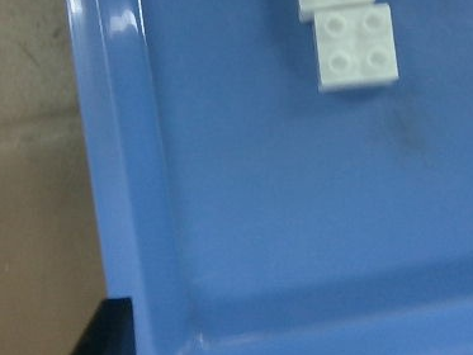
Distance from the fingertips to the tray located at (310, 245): 9.3 centimeters.
